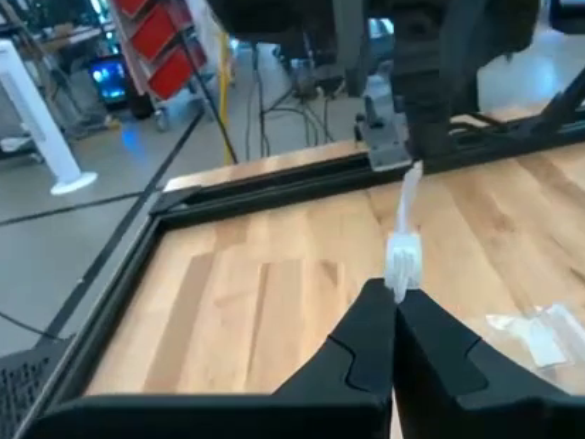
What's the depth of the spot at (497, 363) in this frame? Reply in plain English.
Seen from the camera, the spot at (497, 363) lies at a depth of 63 millimeters.
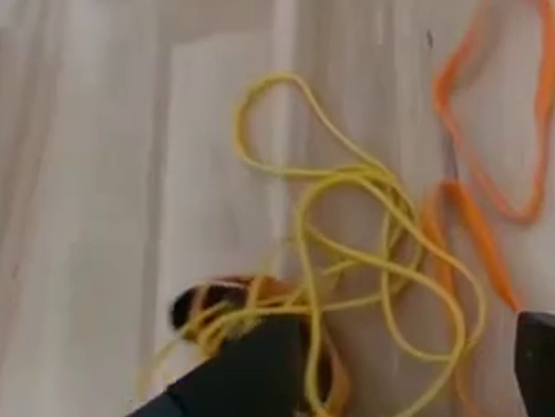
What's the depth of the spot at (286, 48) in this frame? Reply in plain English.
Seen from the camera, the spot at (286, 48) lies at a depth of 210 millimeters.
